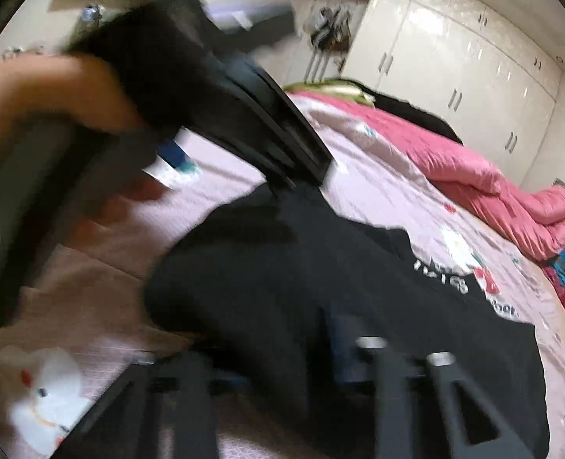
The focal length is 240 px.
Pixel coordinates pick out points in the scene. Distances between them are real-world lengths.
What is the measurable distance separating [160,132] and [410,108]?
1045 mm

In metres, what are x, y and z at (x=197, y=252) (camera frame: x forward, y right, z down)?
(0.133, -0.050, 0.013)

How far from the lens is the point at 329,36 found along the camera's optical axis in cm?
221.4

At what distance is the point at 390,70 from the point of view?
6.054 feet

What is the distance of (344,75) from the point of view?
6.850 feet

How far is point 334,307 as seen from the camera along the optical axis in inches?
5.51

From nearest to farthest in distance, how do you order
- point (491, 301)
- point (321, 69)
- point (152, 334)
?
point (152, 334) → point (491, 301) → point (321, 69)

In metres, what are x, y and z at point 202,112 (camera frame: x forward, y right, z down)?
(0.070, -0.027, -0.039)

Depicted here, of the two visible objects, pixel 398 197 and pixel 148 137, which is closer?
pixel 148 137

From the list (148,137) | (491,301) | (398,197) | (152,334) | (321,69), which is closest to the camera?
(148,137)

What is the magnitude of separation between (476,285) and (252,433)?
1.032 ft

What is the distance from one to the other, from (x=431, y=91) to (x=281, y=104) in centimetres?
261.0

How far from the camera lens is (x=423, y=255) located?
0.912 ft

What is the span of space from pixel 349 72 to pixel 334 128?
84.48 inches

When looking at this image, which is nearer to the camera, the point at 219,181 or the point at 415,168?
the point at 219,181

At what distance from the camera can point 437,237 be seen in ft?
1.12

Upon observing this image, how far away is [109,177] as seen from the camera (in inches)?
2.80

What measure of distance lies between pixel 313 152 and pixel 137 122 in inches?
3.27

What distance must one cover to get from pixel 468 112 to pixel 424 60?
693 millimetres

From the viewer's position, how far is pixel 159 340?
111 mm

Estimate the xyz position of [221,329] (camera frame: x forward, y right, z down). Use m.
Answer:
(0.101, -0.029, 0.046)

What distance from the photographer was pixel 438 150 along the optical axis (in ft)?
1.99
